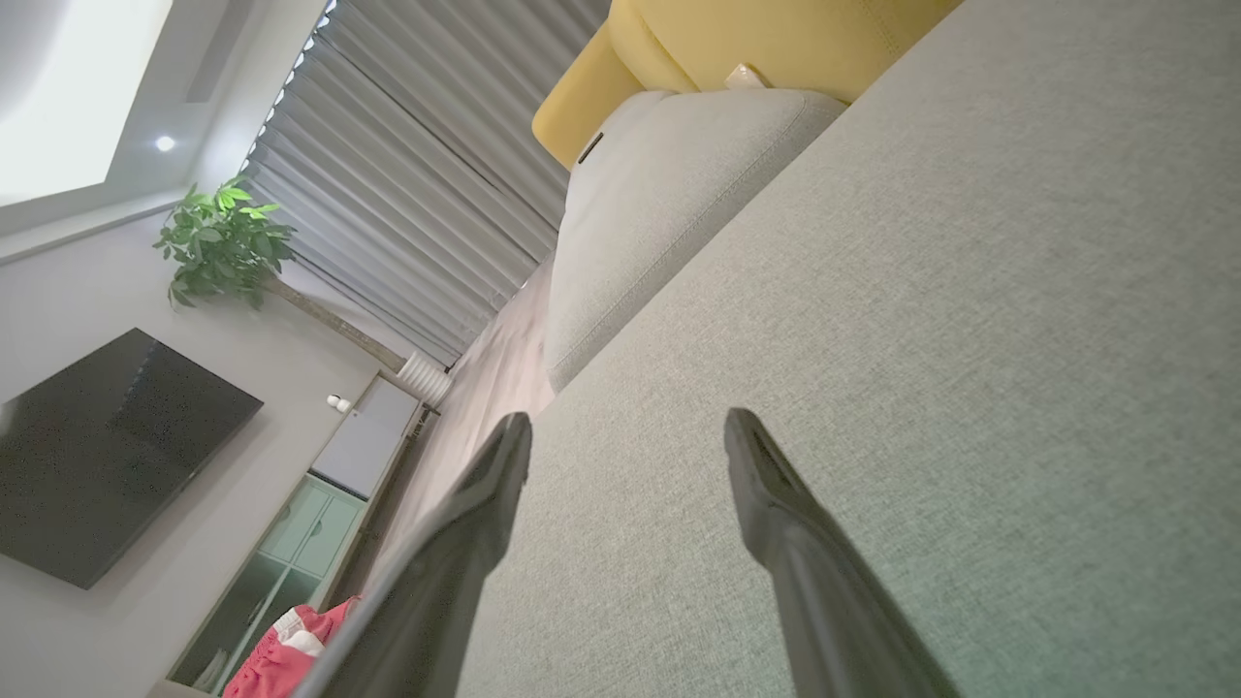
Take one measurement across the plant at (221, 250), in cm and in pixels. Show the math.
Physical size ≈ 77.1 cm
Edges: (187, 305), (253, 202)
Size in the image = sqrt((253 - 187)^2 + (305 - 202)^2) = 122 px
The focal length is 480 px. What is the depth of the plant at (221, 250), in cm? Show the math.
Depth = focal length * physical size / size in the image = 480 * 77.1 / 122 = 303.3 cm
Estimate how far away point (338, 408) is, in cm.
316.5
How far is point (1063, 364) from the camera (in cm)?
14.6
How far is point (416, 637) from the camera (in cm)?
6.0
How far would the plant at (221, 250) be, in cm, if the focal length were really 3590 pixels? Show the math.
Depth = focal length * physical size / size in the image = 3590 * 77.1 / 122 = 2268.8 cm
